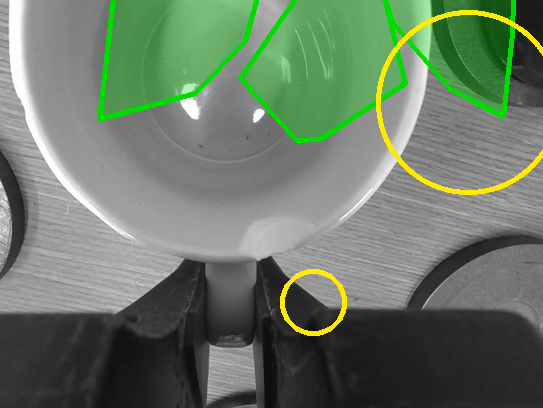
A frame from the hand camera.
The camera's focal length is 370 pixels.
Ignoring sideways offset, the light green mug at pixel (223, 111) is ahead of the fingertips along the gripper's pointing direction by 5.2 cm.
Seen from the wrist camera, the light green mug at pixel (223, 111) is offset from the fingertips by 0.4 cm to the left.
